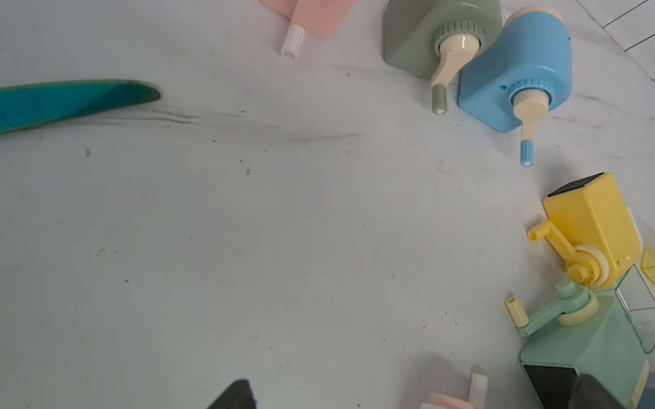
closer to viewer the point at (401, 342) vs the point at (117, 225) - the point at (117, 225)
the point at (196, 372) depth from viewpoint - 20.6 centimeters
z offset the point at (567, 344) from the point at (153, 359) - 6.9 centimeters
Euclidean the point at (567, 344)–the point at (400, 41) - 23.6 centimeters
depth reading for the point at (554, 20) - 26.6 centimeters
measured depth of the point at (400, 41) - 26.9 centimeters
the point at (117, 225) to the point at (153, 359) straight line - 5.9 centimeters
